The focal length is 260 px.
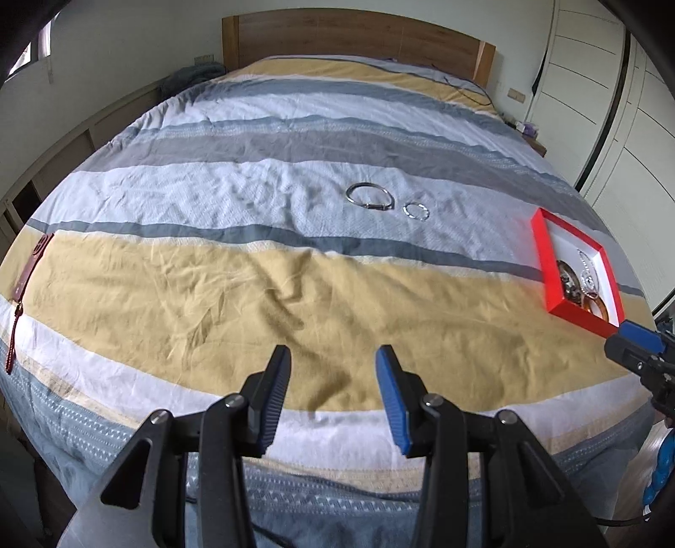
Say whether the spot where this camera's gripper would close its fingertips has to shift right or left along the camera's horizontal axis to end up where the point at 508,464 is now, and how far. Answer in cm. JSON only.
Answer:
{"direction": "right", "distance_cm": 4.7}

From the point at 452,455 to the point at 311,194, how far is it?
0.345m

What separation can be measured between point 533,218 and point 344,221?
0.357 meters

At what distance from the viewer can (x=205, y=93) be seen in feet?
2.765

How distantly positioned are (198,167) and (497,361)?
534mm

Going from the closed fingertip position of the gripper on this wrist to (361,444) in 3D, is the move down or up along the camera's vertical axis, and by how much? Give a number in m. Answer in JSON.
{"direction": "down", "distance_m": 0.087}

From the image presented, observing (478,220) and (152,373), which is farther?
(478,220)

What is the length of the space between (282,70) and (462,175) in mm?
1184

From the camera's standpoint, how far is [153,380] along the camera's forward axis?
18.3cm

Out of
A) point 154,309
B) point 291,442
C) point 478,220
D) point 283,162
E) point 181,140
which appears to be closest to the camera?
point 291,442

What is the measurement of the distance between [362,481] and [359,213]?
0.972ft

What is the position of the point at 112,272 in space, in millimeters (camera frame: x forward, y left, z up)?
(241, 284, 14)

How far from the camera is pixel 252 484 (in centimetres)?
13.3

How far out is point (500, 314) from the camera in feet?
0.835

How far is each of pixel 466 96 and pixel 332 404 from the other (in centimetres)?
160.2

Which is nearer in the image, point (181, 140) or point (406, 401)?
point (406, 401)

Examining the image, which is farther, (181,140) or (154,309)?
(181,140)

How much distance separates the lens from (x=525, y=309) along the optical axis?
26.1 cm

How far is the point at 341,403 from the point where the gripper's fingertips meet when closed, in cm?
8.6

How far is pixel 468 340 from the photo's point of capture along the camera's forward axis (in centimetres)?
22.9

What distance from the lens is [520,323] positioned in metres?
0.248

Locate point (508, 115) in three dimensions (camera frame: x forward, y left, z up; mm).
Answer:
(1388, -1405, 1350)

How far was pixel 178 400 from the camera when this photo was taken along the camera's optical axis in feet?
0.586

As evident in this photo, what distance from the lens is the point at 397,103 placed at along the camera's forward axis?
0.750 meters

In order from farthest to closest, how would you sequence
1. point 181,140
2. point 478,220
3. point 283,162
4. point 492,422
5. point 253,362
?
1. point 181,140
2. point 283,162
3. point 478,220
4. point 253,362
5. point 492,422

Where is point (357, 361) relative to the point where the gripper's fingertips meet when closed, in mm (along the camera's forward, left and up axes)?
(82, -21, -31)

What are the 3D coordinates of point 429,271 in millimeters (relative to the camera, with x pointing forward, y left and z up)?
(281, -108, 14)
